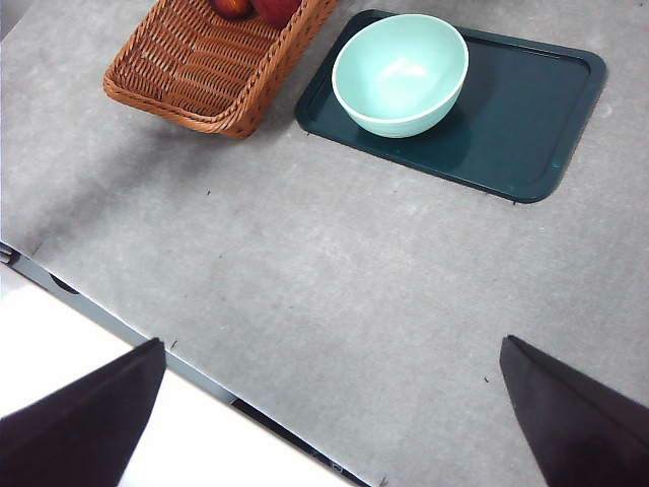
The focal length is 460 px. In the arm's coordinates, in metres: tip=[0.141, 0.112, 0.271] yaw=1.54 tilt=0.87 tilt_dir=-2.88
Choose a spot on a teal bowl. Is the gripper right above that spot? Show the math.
Teal bowl: pixel (400, 71)
Spot straight below the gripper: (437, 426)
Gap right in the picture ~ -0.005 m
Gap up in the picture ~ 0.327 m
Picture right, in the arm's axes = (cos(yaw), sin(yaw)) = (cos(1.54), sin(1.54)) = (0.031, 1.000)
Picture up, in the arm's axes = (-sin(yaw), cos(yaw)) = (-1.000, 0.031)
Move = gap right * picture right + gap up * picture up = -0.005 * (0.031, 1.000) + 0.327 * (-1.000, 0.031) = (-0.327, 0.005) m
Goal = tip + move = (0.141, 0.112) + (-0.327, 0.005) = (-0.186, 0.117) m
Length of the move = sqrt((-0.327)**2 + 0.005**2) = 0.327 m
Lined up (within 0.02 m)? 0.327 >= 0.02, so no
